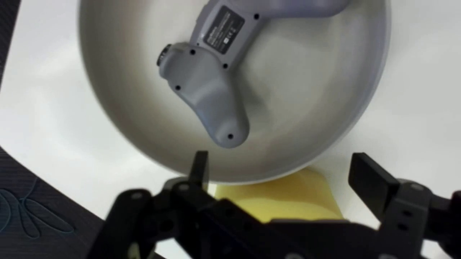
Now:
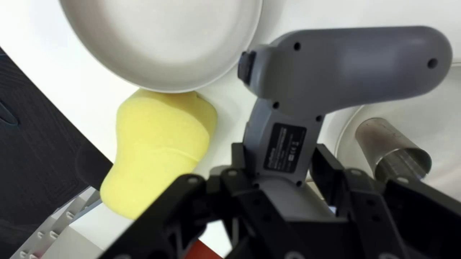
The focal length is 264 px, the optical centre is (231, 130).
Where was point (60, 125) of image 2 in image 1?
hidden
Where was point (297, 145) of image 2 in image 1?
moved
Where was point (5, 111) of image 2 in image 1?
[61, 219]
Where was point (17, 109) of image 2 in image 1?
[72, 214]
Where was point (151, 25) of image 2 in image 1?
hidden
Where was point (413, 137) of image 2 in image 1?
out of view
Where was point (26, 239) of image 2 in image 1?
out of view
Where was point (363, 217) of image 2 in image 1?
on the gripper
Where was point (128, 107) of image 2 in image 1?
hidden
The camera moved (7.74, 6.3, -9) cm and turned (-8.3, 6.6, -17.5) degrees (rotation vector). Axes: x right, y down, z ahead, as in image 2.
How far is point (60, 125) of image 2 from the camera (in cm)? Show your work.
In image 1: hidden, so can't triangulate
Estimated depth ≈ 143.1 cm
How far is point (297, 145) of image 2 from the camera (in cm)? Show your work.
In image 1: it moved, so can't triangulate
Estimated depth ≈ 14.9 cm
